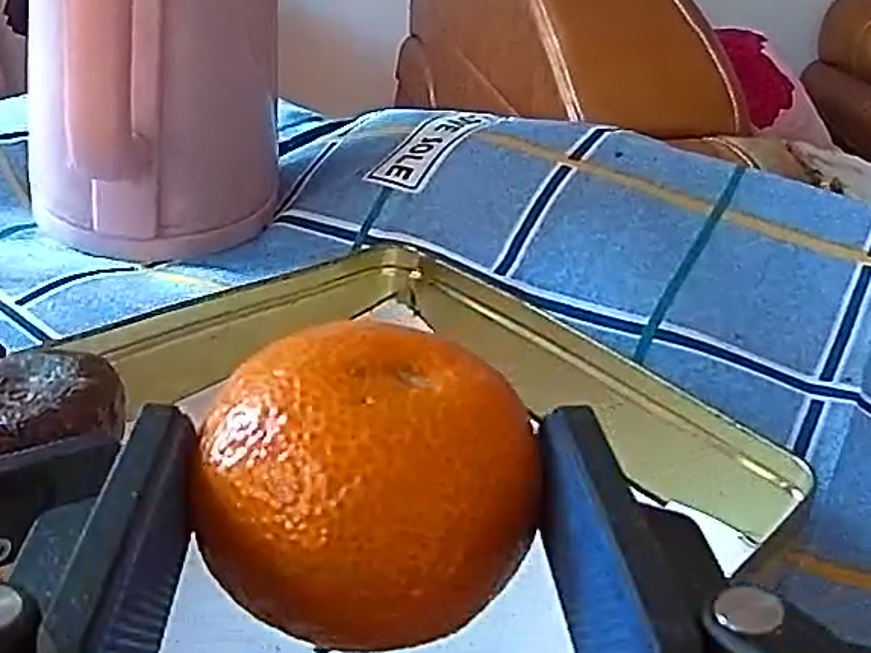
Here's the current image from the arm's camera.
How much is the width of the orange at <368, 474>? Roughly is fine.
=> About 4 cm
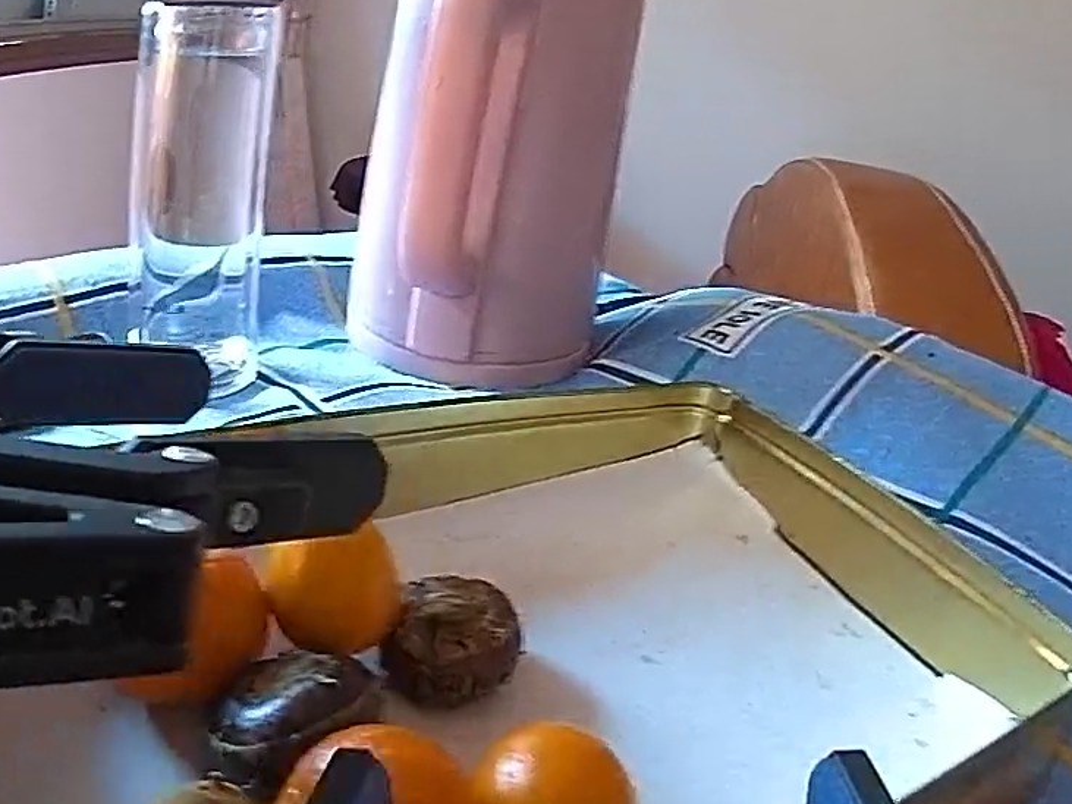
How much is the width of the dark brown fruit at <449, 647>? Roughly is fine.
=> About 4 cm
